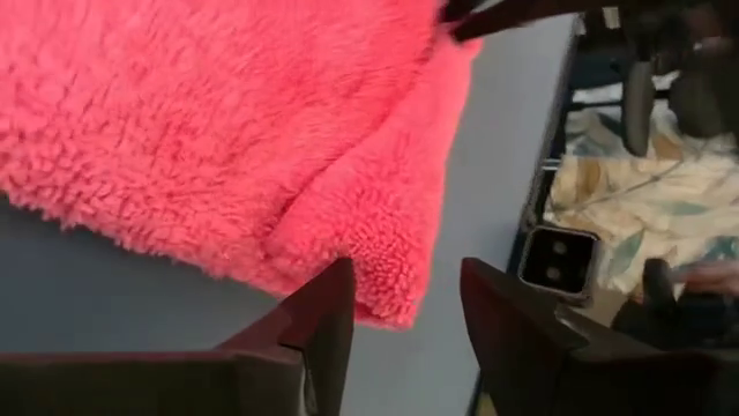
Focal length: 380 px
The end-effector-frame vertical offset from the gripper line to the towel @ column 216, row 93 comes out to 51 mm up.
From where the picture was taken, the towel is about 106 mm away.
The side-to-side move that centers the gripper on the towel is 55 mm left.
